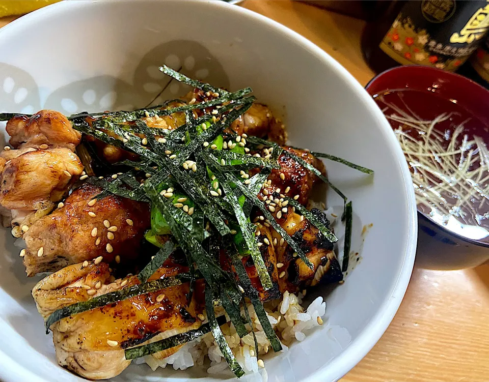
For this image, determine the depth of the shredded nori strip seen at (116, 297). Use inches. Round it. Write numbers in words.
Answer:
Seven inches.
Does the grilled chicken piece seen at (86, 232) have a width larger than 2 inches?
Answer:
No.
what depth is the grilled chicken piece seen at (86, 232) at
Use inches. Round it. Write numbers in words.
Answer:
Eight inches.
